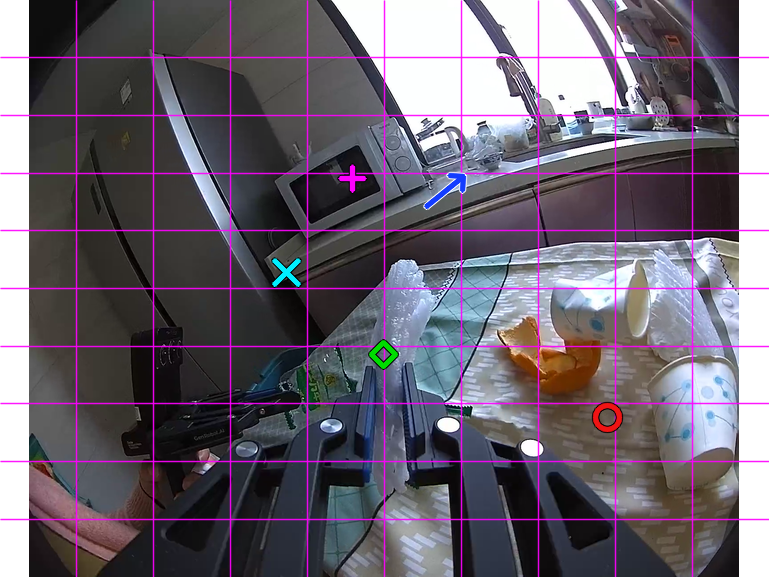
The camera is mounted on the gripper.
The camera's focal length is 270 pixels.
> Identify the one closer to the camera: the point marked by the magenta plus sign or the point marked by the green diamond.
the point marked by the green diamond
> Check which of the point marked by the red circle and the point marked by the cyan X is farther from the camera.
the point marked by the cyan X
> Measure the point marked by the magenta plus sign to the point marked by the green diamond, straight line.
0.780 metres
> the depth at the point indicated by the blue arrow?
0.716 metres
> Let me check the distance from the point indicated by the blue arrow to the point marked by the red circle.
0.745 metres
